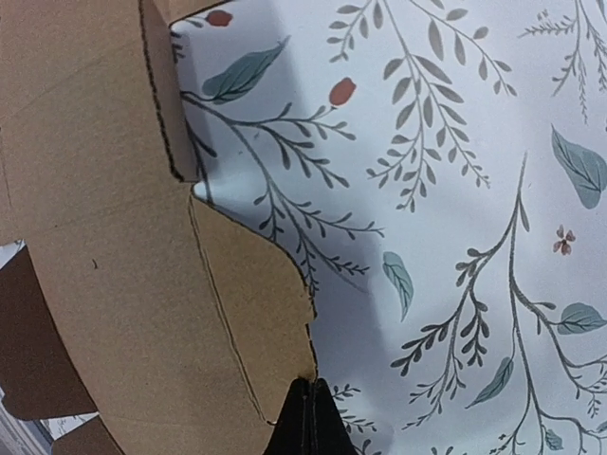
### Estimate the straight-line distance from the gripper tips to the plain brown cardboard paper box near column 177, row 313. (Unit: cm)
5.5 cm.

